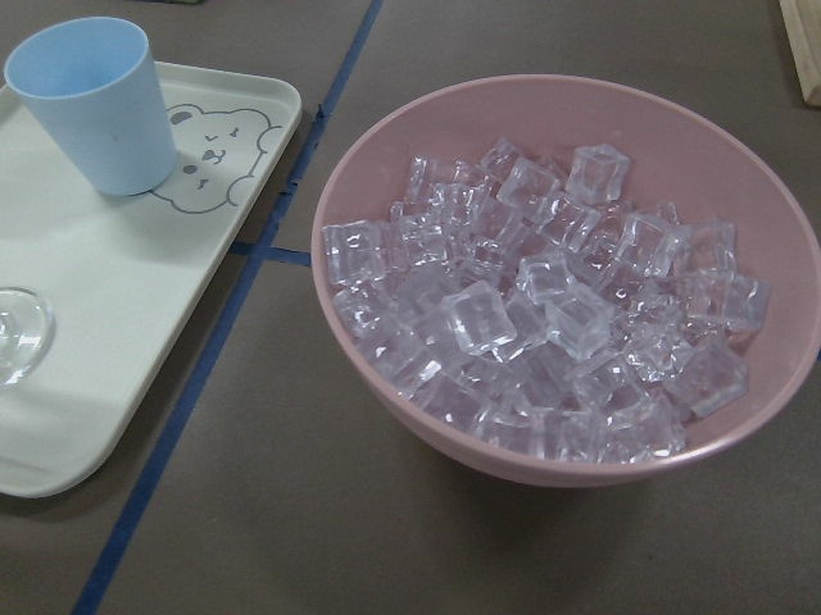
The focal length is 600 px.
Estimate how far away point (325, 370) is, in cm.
31.3
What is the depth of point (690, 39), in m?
0.476
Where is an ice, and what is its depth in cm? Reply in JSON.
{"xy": [599, 167], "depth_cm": 30.0}
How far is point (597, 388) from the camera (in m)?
0.240
